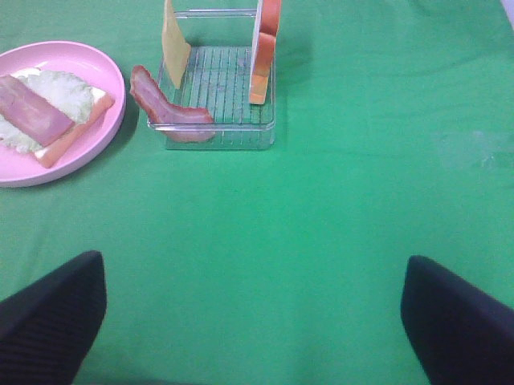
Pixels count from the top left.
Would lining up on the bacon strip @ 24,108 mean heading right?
no
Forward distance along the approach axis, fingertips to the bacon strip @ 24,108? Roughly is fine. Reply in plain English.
Moving straight along its axis, the tool tip reaches the level of the bacon strip @ 24,108 after 34 cm.
